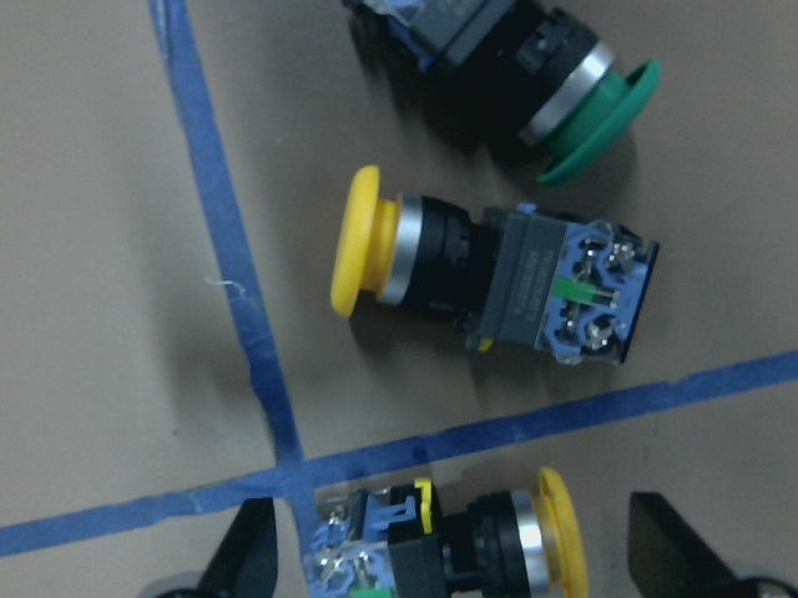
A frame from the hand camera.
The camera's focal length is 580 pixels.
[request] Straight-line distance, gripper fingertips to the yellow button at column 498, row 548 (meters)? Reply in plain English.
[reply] It's 0.017 metres.
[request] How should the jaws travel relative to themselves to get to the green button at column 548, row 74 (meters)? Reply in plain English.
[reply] 0.021 metres to the right, 0.112 metres up and 0.016 metres back, relative to the hand.
